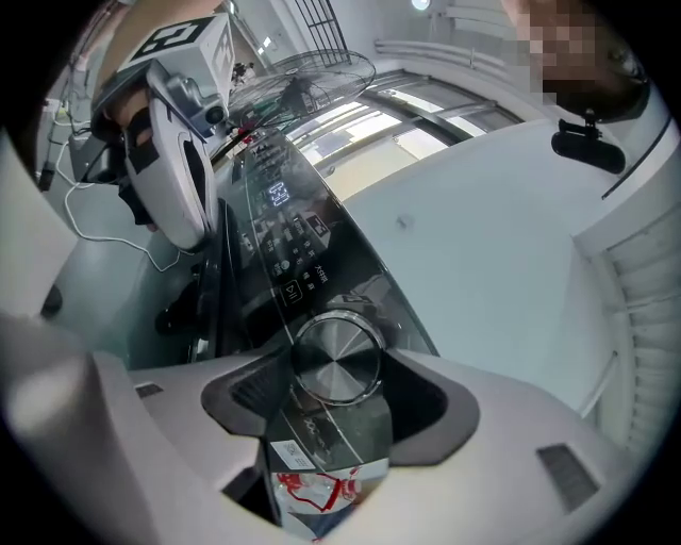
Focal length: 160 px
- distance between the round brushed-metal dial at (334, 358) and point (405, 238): 93.8cm.
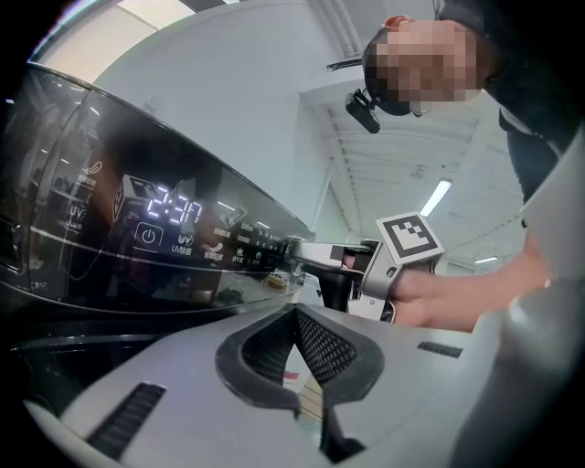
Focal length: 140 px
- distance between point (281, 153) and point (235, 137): 48.9cm.
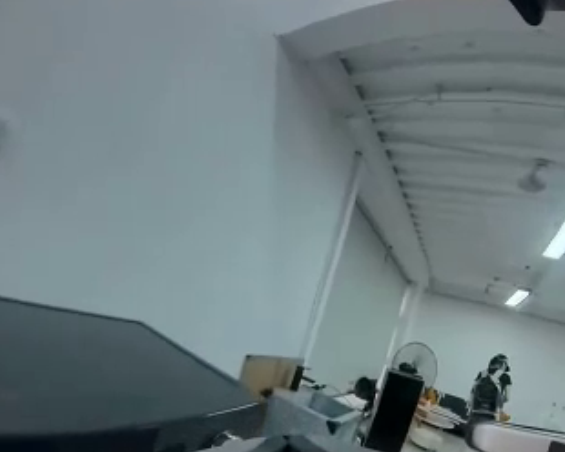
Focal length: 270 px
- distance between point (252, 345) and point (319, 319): 70.5cm.
